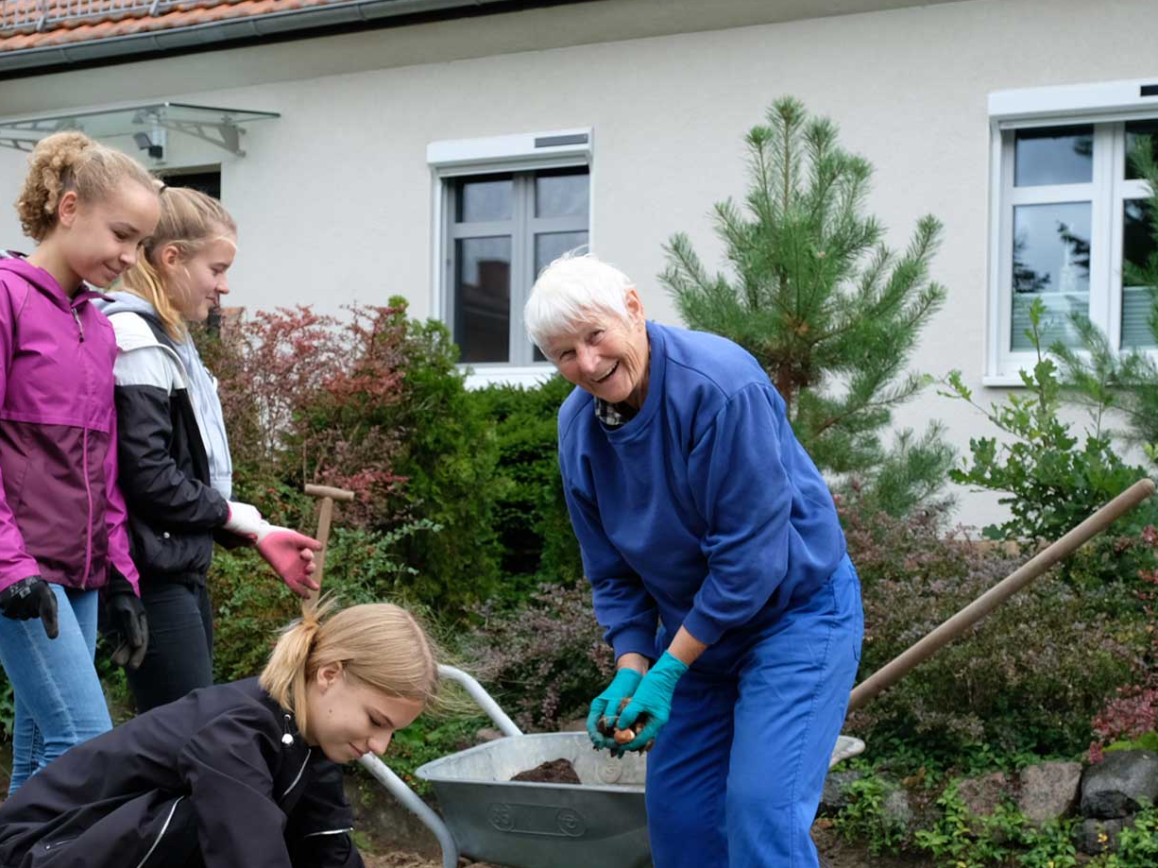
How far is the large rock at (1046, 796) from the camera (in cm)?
553.9
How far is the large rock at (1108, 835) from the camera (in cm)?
537.1
